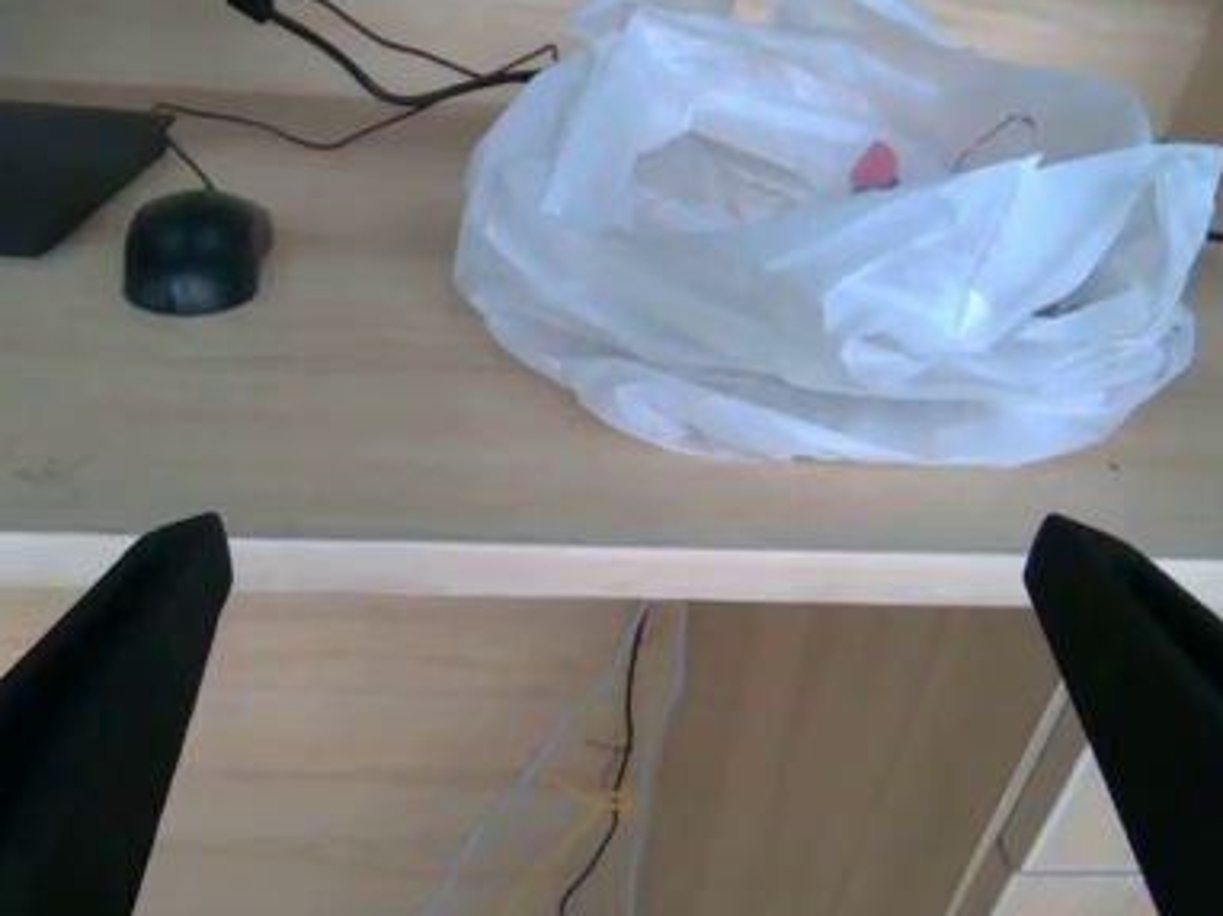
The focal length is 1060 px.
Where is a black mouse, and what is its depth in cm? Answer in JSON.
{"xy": [200, 235], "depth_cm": 40.9}
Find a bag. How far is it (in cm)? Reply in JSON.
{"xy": [834, 235], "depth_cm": 31.2}
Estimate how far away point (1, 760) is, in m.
0.088
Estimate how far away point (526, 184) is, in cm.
38.1
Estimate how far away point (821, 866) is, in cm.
60.2
